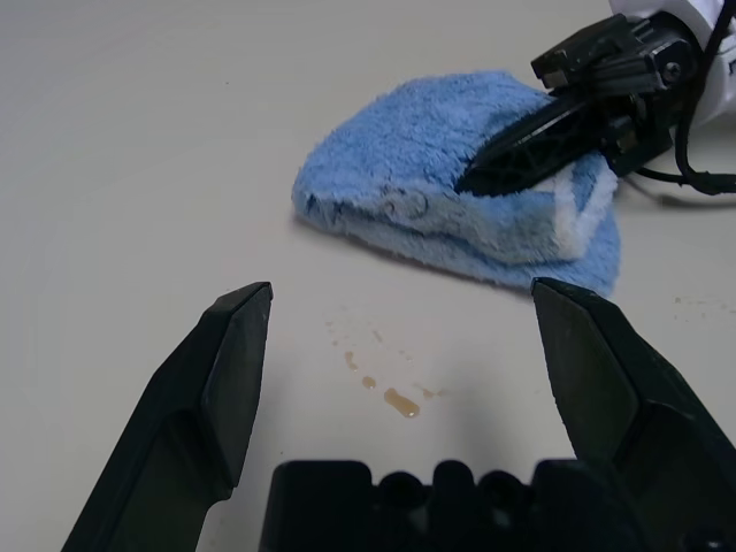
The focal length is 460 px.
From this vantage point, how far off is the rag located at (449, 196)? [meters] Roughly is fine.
Approximately 0.20 m
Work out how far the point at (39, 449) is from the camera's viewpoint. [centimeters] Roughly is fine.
Approximately 17 cm
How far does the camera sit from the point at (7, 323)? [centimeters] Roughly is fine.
Approximately 21 cm
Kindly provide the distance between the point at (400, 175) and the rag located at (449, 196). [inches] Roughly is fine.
Approximately 1 in
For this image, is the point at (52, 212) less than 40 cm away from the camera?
Yes
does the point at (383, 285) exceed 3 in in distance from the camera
Yes
